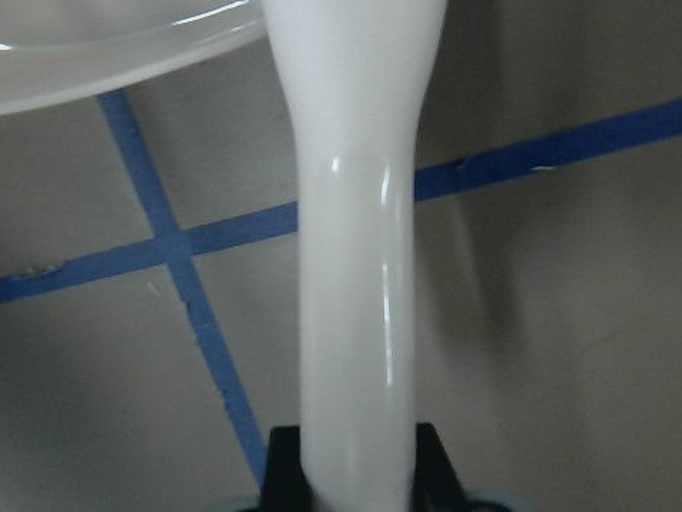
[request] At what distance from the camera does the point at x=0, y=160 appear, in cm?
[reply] 22
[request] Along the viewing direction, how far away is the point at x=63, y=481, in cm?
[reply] 27
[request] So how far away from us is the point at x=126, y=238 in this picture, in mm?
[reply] 222
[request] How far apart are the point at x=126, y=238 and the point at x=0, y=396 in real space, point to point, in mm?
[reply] 96
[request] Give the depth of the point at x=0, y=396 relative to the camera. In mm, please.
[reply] 259
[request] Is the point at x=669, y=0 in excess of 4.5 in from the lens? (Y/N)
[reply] Y.
